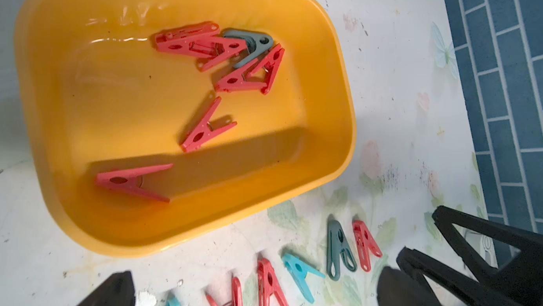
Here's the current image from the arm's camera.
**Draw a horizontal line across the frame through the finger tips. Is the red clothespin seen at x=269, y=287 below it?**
yes

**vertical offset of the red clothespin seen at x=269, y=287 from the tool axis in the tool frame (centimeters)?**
15.4 down

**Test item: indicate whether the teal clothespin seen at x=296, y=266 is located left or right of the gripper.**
right

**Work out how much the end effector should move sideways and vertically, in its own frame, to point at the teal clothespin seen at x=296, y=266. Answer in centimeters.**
4.2 right and 16.0 down

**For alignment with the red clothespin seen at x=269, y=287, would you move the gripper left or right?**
right

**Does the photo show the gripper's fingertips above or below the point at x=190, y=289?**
above

